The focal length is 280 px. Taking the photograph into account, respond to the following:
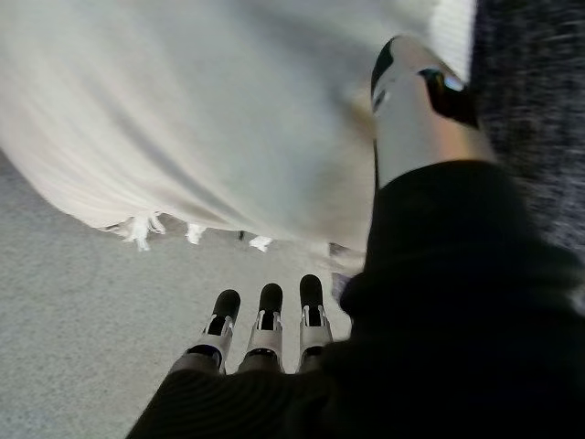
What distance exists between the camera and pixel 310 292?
0.15 metres

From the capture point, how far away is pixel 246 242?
1.495 ft
